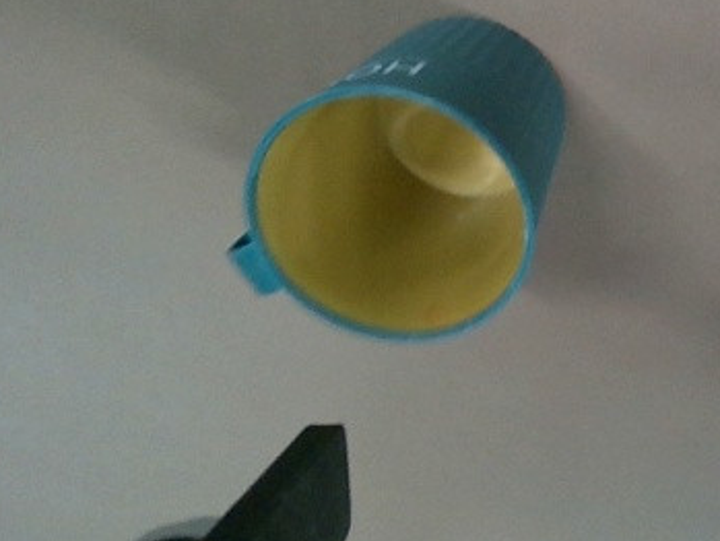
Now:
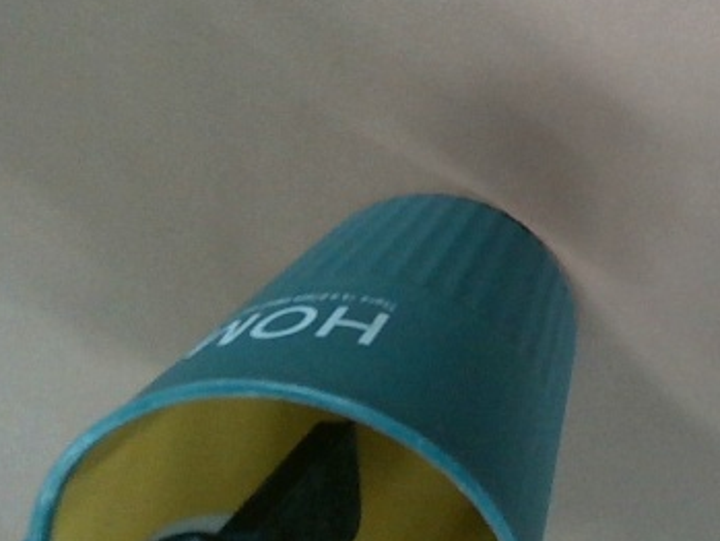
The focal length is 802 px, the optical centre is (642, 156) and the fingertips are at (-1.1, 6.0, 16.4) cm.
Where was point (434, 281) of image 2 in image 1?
[452, 48]
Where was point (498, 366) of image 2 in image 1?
[500, 94]
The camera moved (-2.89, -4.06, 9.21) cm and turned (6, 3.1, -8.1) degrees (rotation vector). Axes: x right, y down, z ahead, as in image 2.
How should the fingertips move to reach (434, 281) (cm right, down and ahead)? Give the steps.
In image 1: (452, 48)
Lens distortion: small
Without the rotation = (452, 48) rotated by (-6, -3.1, 8.1) degrees = (419, 103)
Parallax in y = 103 − 281 = -178 px
Pixels from centre = 103 − 156 = -53 px
Depth = (focal length × move down − pixels from centre × move ahead) / parallax = (802 × (-4.06) − (-53) × 9.21) / (-178) = (-3256.12 − (-488.13)) / (-178) = -2767.99 / (-178) = 15.6 cm
Right of the camera = (x − centre x) × depth / focal length = (434 − 642) × 15.6 / 802 = -4.0 cm
Down from the camera = (y − centre y) × depth / focal length = (281 − 156) × 15.6 / 802 = 2.4 cm
Offset = (right, down, depth) − fingertips = (-4.0, 2.4, 15.6) − (-1.1, 6.0, 16.4) = (-2.9, -3.6, -0.8) cm
Would the fingertips close on that exact spot? no
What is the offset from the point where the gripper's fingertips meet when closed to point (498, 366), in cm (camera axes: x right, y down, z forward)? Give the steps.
In image 1: (500, 94)
Lens distortion: small
Without the rotation = (500, 94) rotated by (-6, -3.1, 8.1) degrees = (460, 155)
Parallax in y = 155 − 366 = -211 px
Pixels from centre = 155 − 156 = -1 px
Depth = (focal length × move down − pixels from centre × move ahead) / parallax = (802 × (-4.06) − (-1) × 9.21) / (-211) = (-3256.12 − (-9.21)) / (-211) = -3246.91 / (-211) = 15.4 cm
Right of the camera = (x − centre x) × depth / focal length = (498 − 642) × 15.4 / 802 = -2.8 cm
Down from the camera = (y − centre y) × depth / focal length = (366 − 156) × 15.4 / 802 = 4.0 cm
Offset = (right, down, depth) − fingertips = (-2.8, 4.0, 15.4) − (-1.1, 6.0, 16.4) = (-1.7, -2.0, -1.0) cm
Would the fingertips close on that exact spot? no
